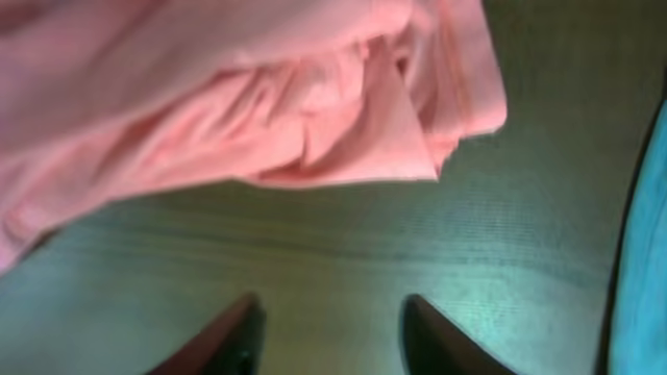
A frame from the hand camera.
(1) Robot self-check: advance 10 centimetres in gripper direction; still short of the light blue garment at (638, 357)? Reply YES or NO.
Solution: NO
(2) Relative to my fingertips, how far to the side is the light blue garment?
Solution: right 19.2 centimetres
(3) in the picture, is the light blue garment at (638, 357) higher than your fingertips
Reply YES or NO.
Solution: NO
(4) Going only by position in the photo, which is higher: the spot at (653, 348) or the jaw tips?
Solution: the jaw tips
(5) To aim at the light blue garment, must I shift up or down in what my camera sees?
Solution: down
